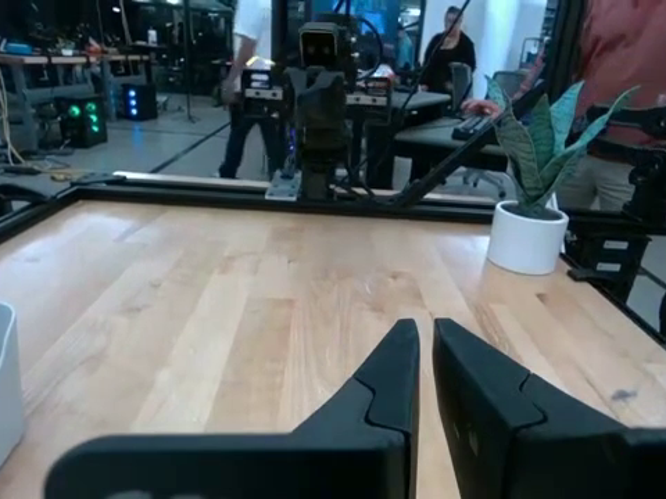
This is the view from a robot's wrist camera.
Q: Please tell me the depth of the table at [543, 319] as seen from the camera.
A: 0.473 m
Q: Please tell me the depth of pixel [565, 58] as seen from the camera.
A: 0.641 m
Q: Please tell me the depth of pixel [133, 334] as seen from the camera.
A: 0.417 m
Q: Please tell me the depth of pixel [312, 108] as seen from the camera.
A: 0.530 m
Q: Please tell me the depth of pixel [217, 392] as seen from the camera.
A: 0.350 m
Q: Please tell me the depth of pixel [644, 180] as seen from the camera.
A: 0.754 m
